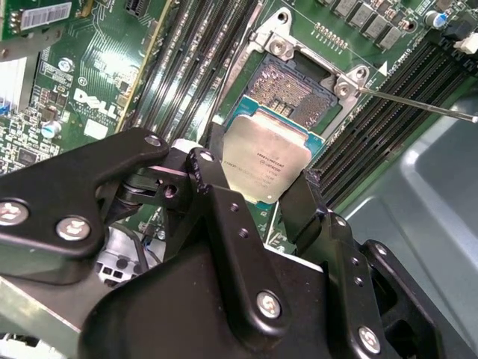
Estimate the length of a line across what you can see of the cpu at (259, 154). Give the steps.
Actual span ≈ 4.3 cm
Opposite edges: (224, 134), (297, 176)
Apparent span = √((297 - 224)² + (176 - 134)²) = 84 px
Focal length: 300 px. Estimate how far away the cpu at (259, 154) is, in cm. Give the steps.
Depth = focal length · actual span / apparent span = 300 · 4.3 / 84 = 15.4 cm
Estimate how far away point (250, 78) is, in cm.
17.1
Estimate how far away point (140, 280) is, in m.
0.061
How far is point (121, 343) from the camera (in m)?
0.048
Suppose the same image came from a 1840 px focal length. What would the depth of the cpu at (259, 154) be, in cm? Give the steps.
Depth = focal length · actual span / apparent span = 1840 · 4.3 / 84 = 94.2 cm
